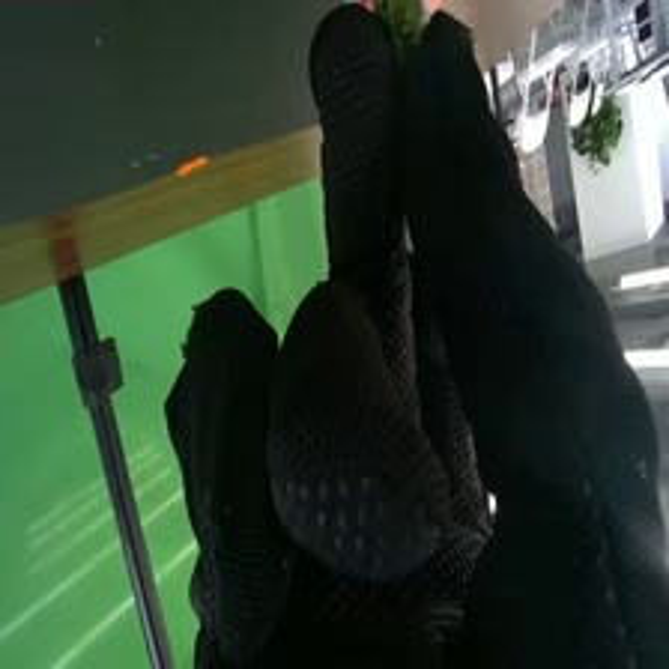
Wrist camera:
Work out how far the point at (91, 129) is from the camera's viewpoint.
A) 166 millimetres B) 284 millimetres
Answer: A) 166 millimetres
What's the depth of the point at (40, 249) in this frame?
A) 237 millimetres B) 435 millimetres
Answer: A) 237 millimetres
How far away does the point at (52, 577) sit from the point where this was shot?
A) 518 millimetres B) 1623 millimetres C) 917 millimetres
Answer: C) 917 millimetres
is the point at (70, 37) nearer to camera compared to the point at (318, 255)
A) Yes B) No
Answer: A) Yes
